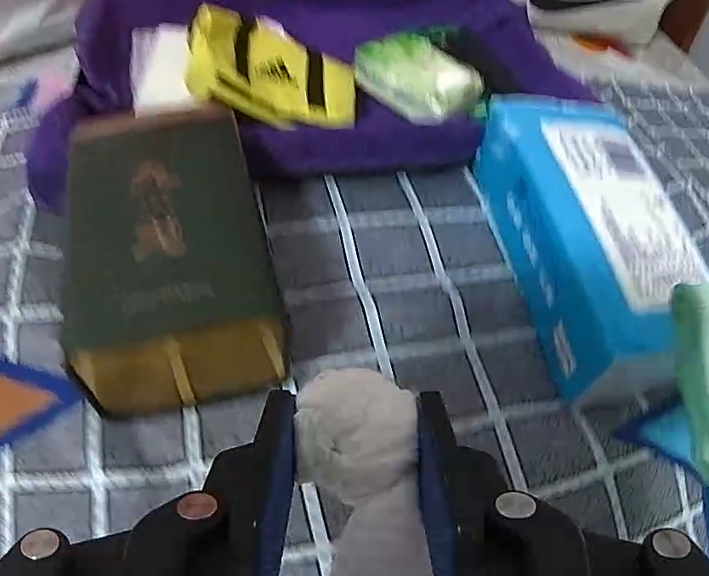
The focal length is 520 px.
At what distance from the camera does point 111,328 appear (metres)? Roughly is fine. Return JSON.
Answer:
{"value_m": 0.16}
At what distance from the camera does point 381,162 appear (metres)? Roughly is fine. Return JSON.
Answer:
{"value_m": 0.28}
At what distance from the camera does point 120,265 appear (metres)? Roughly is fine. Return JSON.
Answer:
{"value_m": 0.17}
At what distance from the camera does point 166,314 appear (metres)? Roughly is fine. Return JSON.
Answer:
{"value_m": 0.16}
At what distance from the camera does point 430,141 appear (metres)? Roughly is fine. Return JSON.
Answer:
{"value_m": 0.28}
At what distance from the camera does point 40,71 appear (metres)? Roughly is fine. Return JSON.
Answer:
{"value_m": 0.32}
